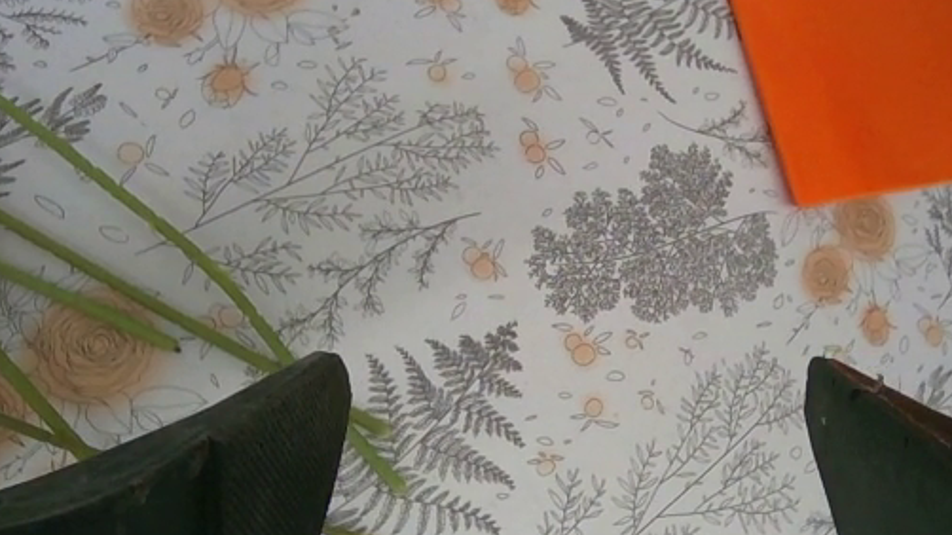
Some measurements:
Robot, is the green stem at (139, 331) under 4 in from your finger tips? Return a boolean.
false
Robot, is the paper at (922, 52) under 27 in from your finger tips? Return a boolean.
true
